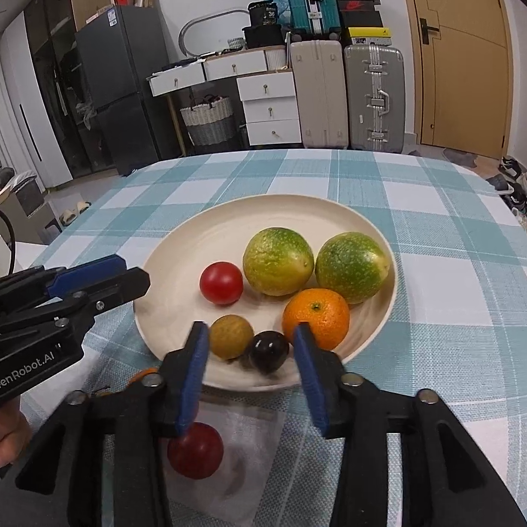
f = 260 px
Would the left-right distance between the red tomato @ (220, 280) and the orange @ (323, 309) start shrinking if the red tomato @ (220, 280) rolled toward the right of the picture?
yes
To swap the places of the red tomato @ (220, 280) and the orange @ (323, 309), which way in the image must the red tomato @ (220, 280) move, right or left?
right
